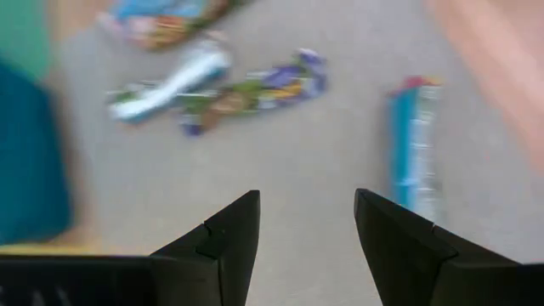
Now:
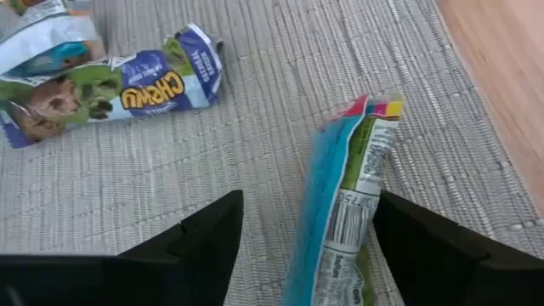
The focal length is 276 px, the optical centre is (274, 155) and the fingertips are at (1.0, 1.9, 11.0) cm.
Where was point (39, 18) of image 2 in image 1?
[197, 55]
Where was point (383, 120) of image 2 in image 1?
[431, 86]
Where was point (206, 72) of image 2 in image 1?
[318, 76]
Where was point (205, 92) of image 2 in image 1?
[317, 87]
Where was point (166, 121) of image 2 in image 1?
[290, 108]
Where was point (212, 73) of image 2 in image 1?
[321, 76]
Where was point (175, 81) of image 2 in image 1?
[298, 81]
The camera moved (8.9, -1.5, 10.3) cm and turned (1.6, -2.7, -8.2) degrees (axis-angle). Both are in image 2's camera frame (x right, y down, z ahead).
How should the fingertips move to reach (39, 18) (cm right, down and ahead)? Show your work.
Match in image 1: (197, 55)
Lens distortion: small
With the camera's turn undone = (197, 55) rotated by (-1.6, 2.7, 8.2) degrees = (226, 56)
Shift in x = 226 - 39 = 187 px
Pixels from centre = 226 - 274 = -48 px
Depth = (focal length * move right - pixels from centre * move ahead) / shift = (276 * 8.9 - (-48) * 10.3) / 187 = (2456.4 - (-494.4)) / 187 = 2950.8 / 187 = 15.8 cm
Right of the camera ~ -13.6 cm
Down from the camera ~ -7.9 cm
From the fingertips = (right, down, depth) - fingertips = (-13.6, -7.9, 15.8) - (1.0, 1.9, 11.0) = (-14.6, -9.8, 4.8) cm
Would the fingertips close on that exact spot? no
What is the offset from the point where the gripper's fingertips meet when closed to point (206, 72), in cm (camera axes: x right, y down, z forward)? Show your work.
Match in image 1: (318, 76)
Lens distortion: small
With the camera's turn undone = (318, 76) rotated by (-1.6, 2.7, 8.2) degrees = (341, 92)
Shift in x = 341 - 206 = 135 px
Pixels from centre = 341 - 274 = 67 px
Depth = (focal length * move right - pixels from centre * move ahead) / shift = (276 * 8.9 - 67 * 10.3) / 135 = (2456.4 - 690.1) / 135 = 1766.3 / 135 = 13.1 cm
Right of the camera = (x - centre x) * depth / focal length = (206 - 274) * 13.1 / 276 = -3.2 cm
Down from the camera = (y - centre y) * depth / focal length = (72 - 155) * 13.1 / 276 = -3.9 cm
From the fingertips = (right, down, depth) - fingertips = (-3.2, -3.9, 13.1) - (1.0, 1.9, 11.0) = (-4.2, -5.8, 2.1) cm
Would the fingertips close on that exact spot? no
